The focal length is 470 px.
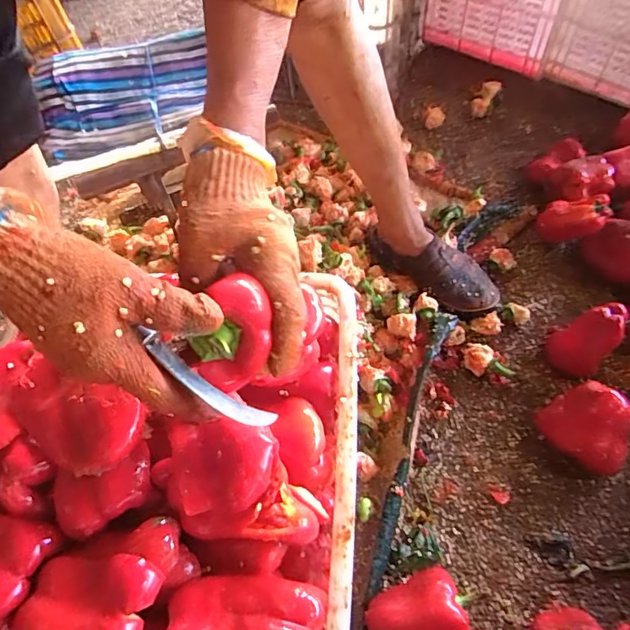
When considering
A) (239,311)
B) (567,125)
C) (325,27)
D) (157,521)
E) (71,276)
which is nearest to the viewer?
(71,276)

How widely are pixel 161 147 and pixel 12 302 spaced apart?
1.418 feet

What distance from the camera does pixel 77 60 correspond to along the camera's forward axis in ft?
2.209

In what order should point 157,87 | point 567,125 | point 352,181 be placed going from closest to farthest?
point 157,87
point 352,181
point 567,125

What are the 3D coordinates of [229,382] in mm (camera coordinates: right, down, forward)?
(-55, 43, 294)

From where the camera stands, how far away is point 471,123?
3.343 feet

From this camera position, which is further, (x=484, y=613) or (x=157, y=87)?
(x=157, y=87)

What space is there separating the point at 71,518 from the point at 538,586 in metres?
0.546

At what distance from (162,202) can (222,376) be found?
21.37 inches

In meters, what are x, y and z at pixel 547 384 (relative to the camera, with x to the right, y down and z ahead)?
(0.347, 0.106, 0.710)

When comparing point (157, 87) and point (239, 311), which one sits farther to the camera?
point (157, 87)

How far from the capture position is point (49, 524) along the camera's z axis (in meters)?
0.363

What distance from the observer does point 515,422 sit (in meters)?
0.685

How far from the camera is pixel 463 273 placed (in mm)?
738

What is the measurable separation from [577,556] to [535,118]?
0.851 m

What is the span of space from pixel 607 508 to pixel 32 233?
728 millimetres

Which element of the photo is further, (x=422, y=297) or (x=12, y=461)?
(x=422, y=297)

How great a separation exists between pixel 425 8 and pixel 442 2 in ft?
0.118

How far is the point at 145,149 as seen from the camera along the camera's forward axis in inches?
24.43

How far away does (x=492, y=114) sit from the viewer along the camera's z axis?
1028 mm

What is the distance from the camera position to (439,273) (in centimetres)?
72.7

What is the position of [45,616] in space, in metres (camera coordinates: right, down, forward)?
(-0.192, 0.214, 0.316)

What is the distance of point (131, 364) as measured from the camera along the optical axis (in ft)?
0.846
